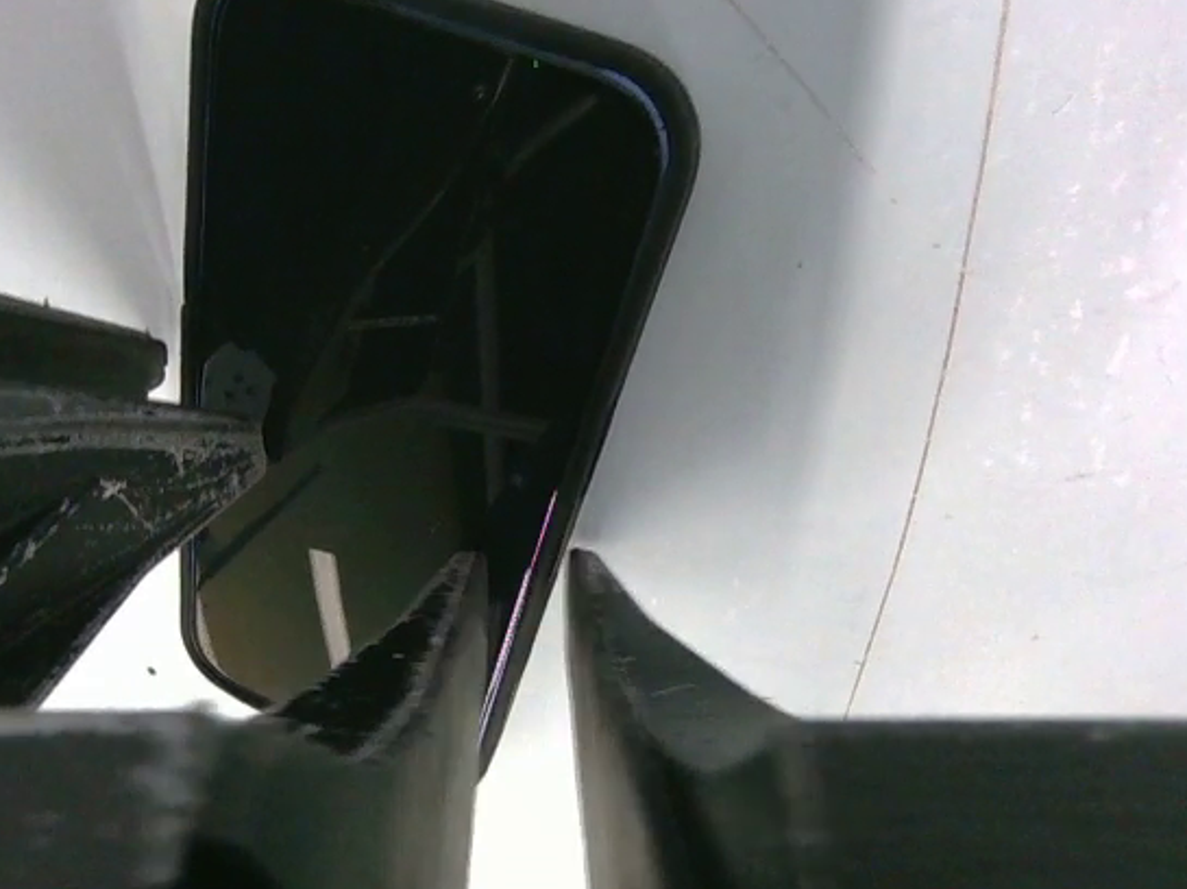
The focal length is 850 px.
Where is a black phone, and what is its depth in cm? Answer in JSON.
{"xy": [443, 175], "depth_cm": 12.4}
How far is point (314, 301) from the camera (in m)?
0.141
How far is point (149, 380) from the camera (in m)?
0.162
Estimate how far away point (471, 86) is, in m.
0.117
